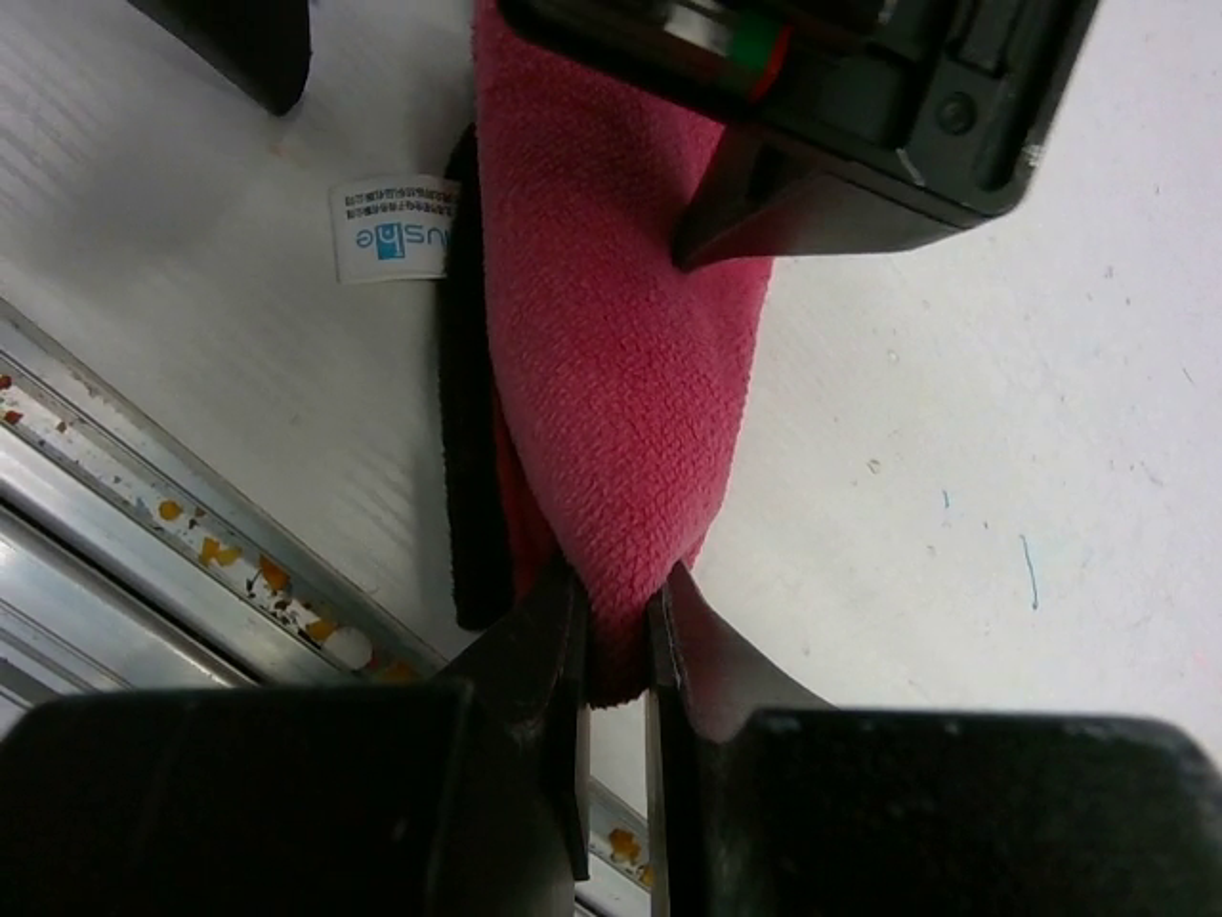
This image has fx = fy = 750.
Would a 1 centimetre gap between the fingers be wide enough for the white label?
(A) Yes
(B) No
B

Moving the white label horizontally to reach the red towel @ (621, 352): right or left?
(A) right
(B) left
A

